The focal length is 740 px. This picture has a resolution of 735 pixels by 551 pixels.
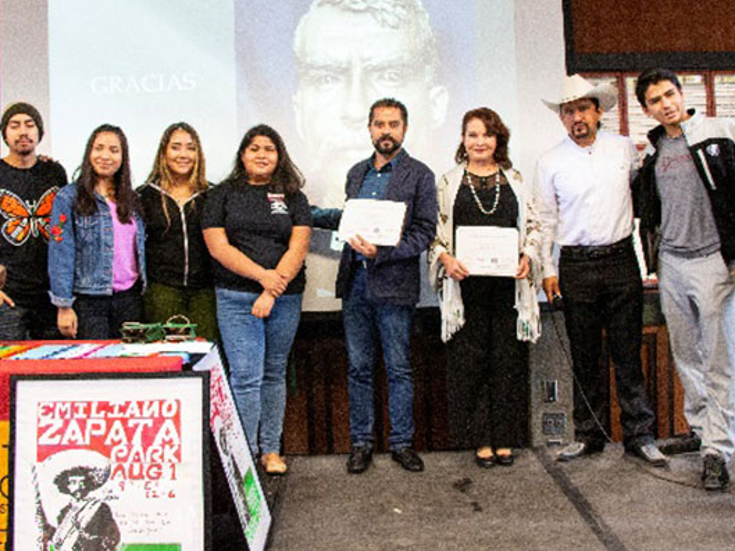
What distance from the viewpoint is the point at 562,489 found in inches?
110

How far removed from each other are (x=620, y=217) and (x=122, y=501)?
220cm

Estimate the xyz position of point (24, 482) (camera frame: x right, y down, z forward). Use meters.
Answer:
(-0.82, 0.49, 1.79)

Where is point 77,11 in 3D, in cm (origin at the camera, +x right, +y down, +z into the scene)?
(-141, -129, 364)

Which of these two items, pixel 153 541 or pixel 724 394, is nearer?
pixel 153 541

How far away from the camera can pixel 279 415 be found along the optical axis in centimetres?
306

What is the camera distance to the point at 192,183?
10.3 feet

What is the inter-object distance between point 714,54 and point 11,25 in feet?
11.8

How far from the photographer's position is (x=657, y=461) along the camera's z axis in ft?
9.92

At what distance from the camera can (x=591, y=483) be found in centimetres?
285

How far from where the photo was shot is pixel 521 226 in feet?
10.5

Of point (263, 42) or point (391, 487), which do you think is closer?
point (391, 487)

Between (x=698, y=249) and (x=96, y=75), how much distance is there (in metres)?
2.83

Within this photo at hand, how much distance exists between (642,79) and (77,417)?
2.38 meters

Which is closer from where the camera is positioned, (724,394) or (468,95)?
(724,394)

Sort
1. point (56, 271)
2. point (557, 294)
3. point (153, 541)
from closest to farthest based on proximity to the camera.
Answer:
point (153, 541) → point (56, 271) → point (557, 294)

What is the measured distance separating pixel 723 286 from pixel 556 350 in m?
0.96

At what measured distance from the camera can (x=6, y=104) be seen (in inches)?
143

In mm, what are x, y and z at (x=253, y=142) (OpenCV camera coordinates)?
(-463, -542, 3031)

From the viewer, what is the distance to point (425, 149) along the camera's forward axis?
365cm

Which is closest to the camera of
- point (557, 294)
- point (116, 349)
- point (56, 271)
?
point (116, 349)

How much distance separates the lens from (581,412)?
3.20 meters

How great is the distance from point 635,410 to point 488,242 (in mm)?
948
